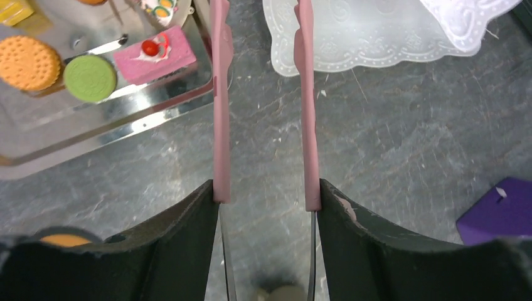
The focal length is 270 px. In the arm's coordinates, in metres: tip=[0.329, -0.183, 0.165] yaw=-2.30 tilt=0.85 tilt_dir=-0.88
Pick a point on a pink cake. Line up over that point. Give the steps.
Pink cake: pixel (143, 68)
Going straight down, the gripper lands at: (245, 162)
Offset right in the image ≈ -0.091 m
Offset up in the image ≈ 0.089 m
Image right, in the arm's axes = (cos(yaw), sin(yaw)) = (cos(-2.30), sin(-2.30)) = (-0.666, -0.746)
Image up, in the arm's axes = (-sin(yaw), cos(yaw)) = (0.746, -0.666)
Move = offset right · image right + offset up · image up = -0.091 · (-0.666, -0.746) + 0.089 · (0.746, -0.666) = (0.127, 0.009) m
New position = tip + move = (0.329, -0.183) + (0.127, 0.009) = (0.456, -0.174) m
Length of the move = √(0.127² + 0.009²) = 0.127 m
Already lined up (within 0.02 m)? 0.127 ≥ 0.02, so no
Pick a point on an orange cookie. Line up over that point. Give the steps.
Orange cookie: pixel (30, 62)
Going straight down, the gripper lands at: (245, 162)
Offset right in the image ≈ -0.193 m
Offset up in the image ≈ 0.096 m
Image right, in the arm's axes = (cos(yaw), sin(yaw)) = (cos(-2.30), sin(-2.30)) = (-0.666, -0.746)
Image up, in the arm's axes = (-sin(yaw), cos(yaw)) = (0.746, -0.666)
Move = offset right · image right + offset up · image up = -0.193 · (-0.666, -0.746) + 0.096 · (0.746, -0.666) = (0.200, 0.080) m
New position = tip + move = (0.329, -0.183) + (0.200, 0.080) = (0.529, -0.103) m
Length of the move = √(0.200² + 0.080²) = 0.215 m
Already lined up (within 0.02 m)? 0.215 ≥ 0.02, so no
